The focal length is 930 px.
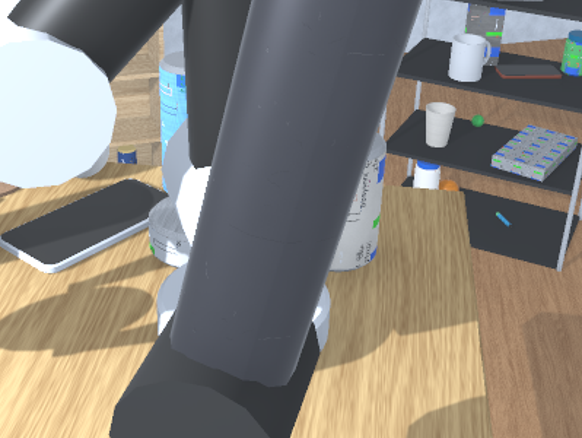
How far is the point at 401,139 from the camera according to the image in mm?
2525

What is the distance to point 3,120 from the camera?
56.7 cm

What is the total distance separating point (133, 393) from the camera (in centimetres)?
43.7

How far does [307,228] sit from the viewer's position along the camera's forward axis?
1.293ft

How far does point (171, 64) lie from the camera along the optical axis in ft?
2.732

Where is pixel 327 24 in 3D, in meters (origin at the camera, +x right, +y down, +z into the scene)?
(0.013, -0.072, 0.343)

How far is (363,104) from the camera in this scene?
0.366 m

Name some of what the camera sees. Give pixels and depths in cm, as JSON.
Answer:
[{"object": "phone", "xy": [83, 225], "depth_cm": 83.0}]

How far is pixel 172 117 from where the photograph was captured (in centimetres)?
85.0

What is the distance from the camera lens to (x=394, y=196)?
91.7 centimetres
